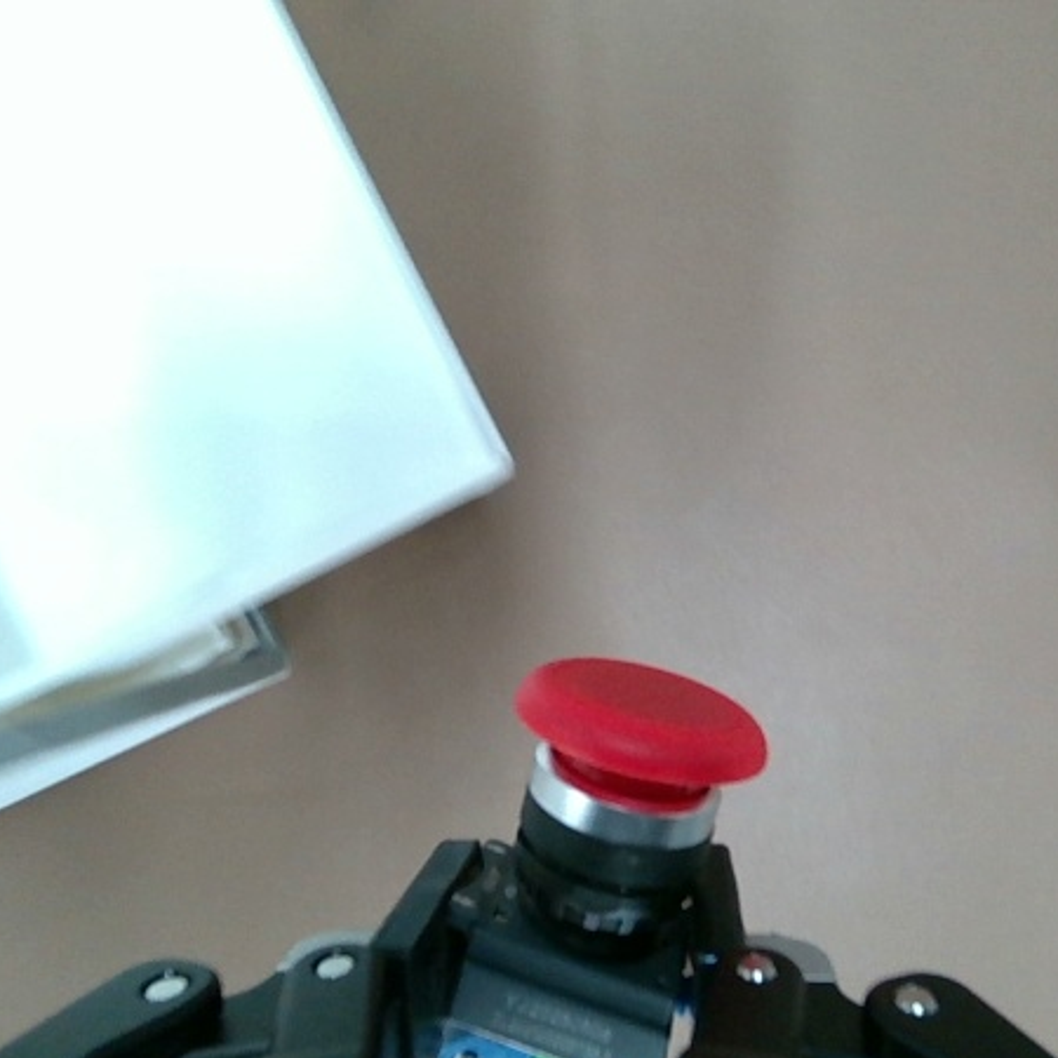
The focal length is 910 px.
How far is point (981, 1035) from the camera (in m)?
0.103
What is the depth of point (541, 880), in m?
0.133
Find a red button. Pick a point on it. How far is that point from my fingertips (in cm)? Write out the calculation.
Where the fingertips would meet: pixel (585, 899), depth ~ 16.4 cm
Red button: pixel (647, 734), depth ~ 13.1 cm
Forward = object depth - fingertip depth = 13.1 - 16.4 = -3.3 cm
Right of the fingertips ~ 1.1 cm
Down from the fingertips ~ -3.6 cm
Total distance = sqrt(forward**2 + right**2 + down**2) = sqrt((-3.3)**2 + 1.1**2 + (-3.6)**2) = 5.0 cm
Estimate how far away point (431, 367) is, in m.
0.291
